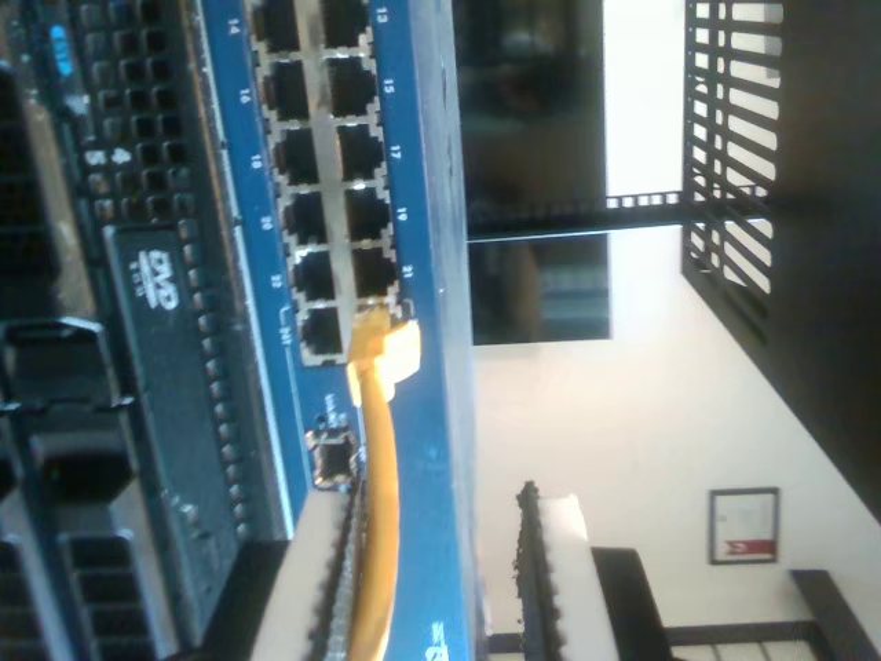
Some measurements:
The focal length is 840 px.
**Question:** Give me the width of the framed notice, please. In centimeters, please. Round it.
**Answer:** Approx. 30 centimetres.

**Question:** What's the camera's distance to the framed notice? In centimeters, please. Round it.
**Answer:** Approx. 369 centimetres.

